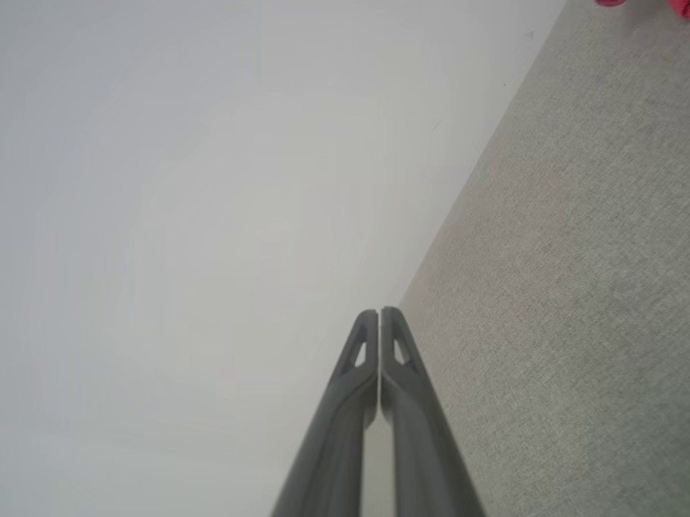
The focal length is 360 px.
The range from the camera to the spot at (x=642, y=69) is 174 mm.
The spot at (x=563, y=31) is at a depth of 269 mm.
Looking at the spot at (x=479, y=260) and the spot at (x=599, y=113), the camera sits closer to the spot at (x=599, y=113).
A straight line from the spot at (x=461, y=235) to the spot at (x=548, y=129) would be 120 mm long.
Of the spot at (x=445, y=247) and the spot at (x=548, y=129), the camera is farther from the spot at (x=445, y=247).
By my estimate, the spot at (x=461, y=235) is 334 mm from the camera.
The direct distance between the spot at (x=599, y=113) and the spot at (x=563, y=31) works out to 126 mm.
